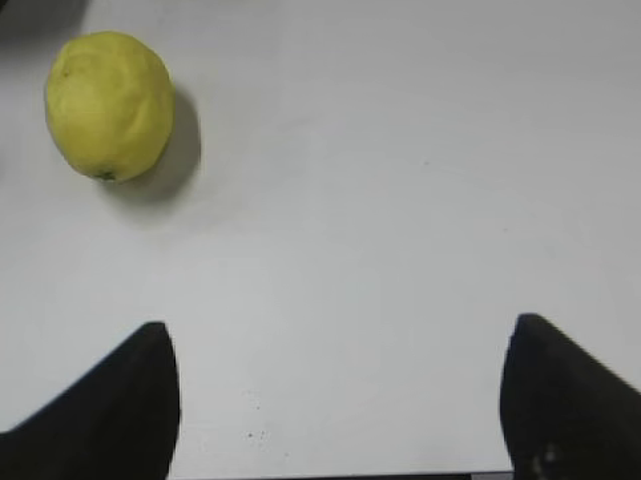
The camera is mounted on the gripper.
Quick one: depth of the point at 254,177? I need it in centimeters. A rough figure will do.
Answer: ~38 cm
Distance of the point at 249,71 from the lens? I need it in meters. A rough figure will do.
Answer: ~0.41 m
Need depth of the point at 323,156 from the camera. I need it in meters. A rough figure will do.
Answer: ~0.38 m
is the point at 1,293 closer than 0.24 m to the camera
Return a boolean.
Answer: false
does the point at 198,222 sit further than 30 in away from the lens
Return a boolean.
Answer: false
